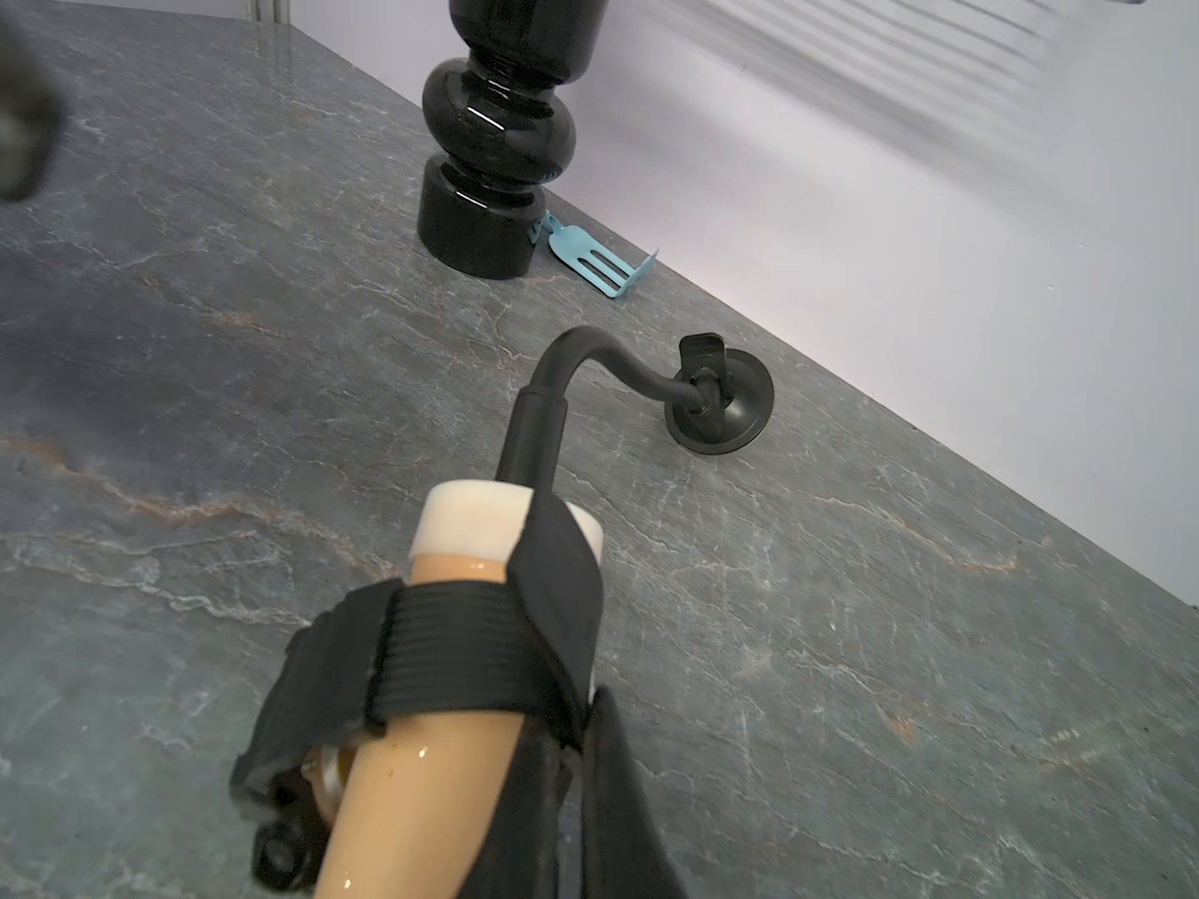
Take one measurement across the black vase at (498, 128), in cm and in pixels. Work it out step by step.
Real size ≈ 10.2 cm
Edge pixels: (423, 112), (574, 145)
Apparent size = √((574 - 423)² + (145 - 112)²) = 155 px
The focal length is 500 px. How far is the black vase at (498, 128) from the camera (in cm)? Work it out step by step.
Depth = focal length · real size / apparent size = 500 · 10.2 / 155 = 32.9 cm
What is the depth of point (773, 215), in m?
0.47
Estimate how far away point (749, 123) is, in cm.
44.9
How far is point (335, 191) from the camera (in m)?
0.40
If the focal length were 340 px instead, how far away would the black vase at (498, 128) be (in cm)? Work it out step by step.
Depth = focal length · real size / apparent size = 340 · 10.2 / 155 = 22.4 cm
